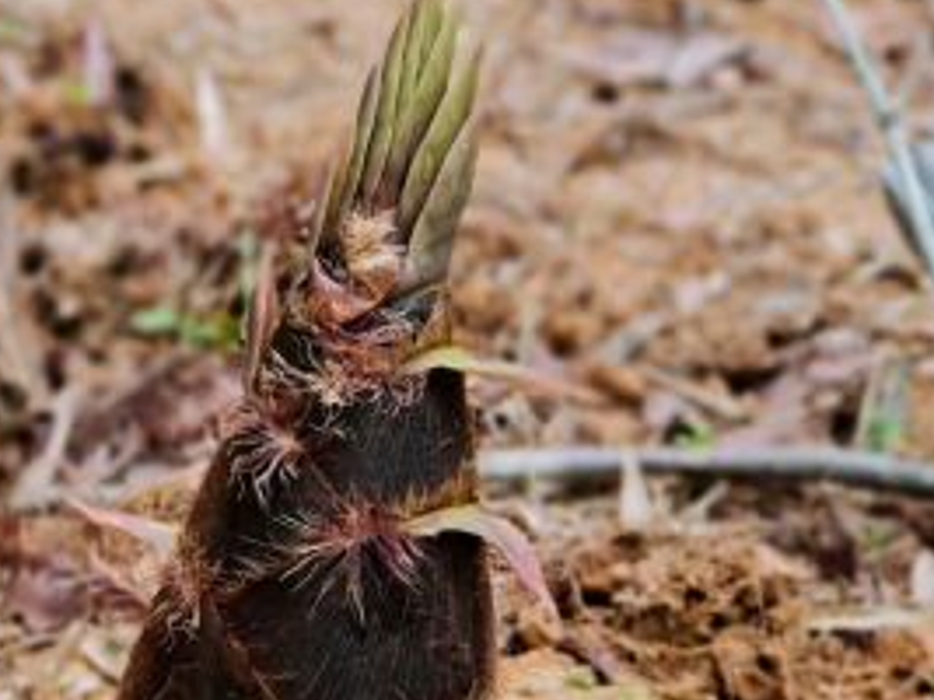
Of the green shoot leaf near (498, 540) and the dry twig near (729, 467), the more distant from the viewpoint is the dry twig.
